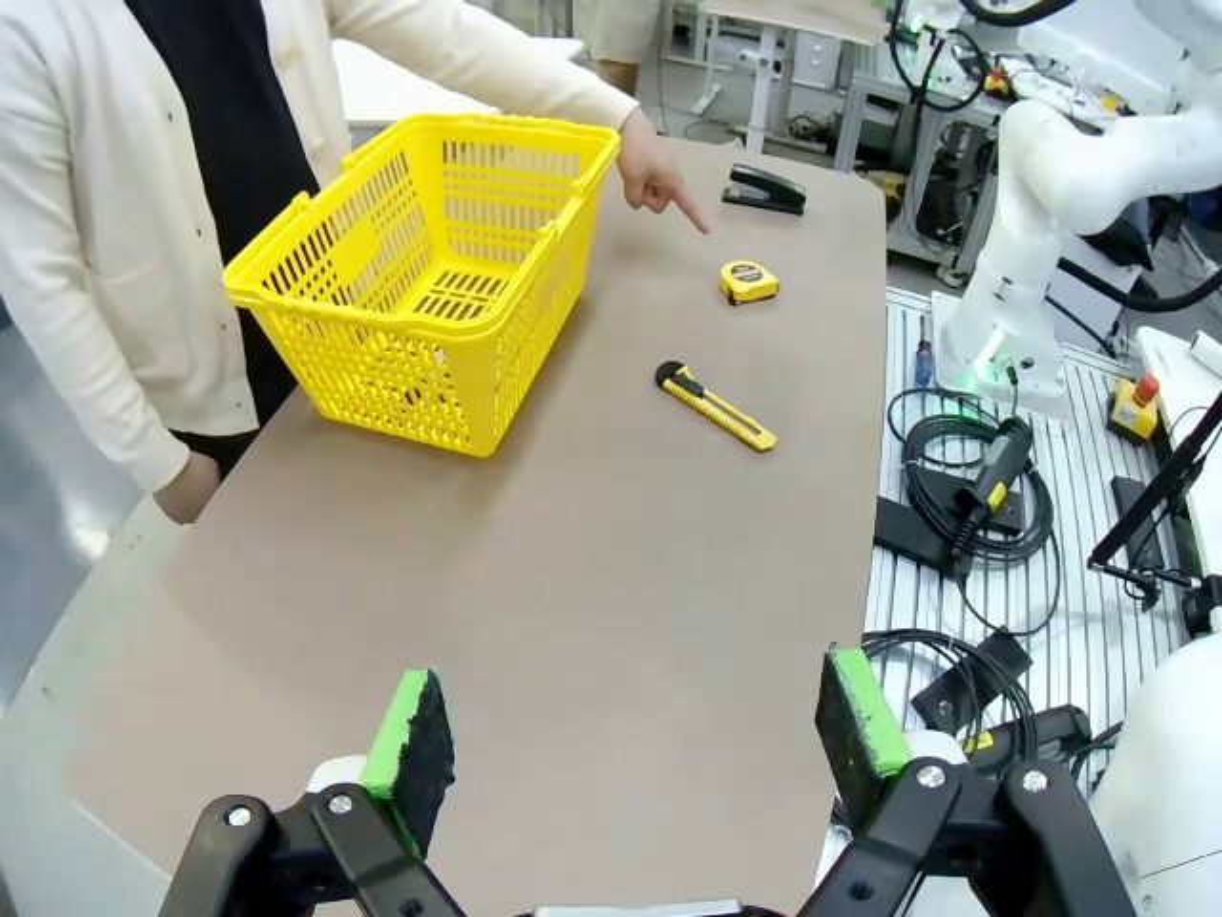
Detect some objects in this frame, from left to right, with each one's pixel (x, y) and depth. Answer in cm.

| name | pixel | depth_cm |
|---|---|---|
| yellow plastic basket | [421, 295] | 76.9 |
| yellow utility knife | [673, 377] | 68.5 |
| yellow tape measure | [739, 281] | 77.6 |
| black stapler | [753, 186] | 91.6 |
| blue screwdriver | [925, 367] | 92.4 |

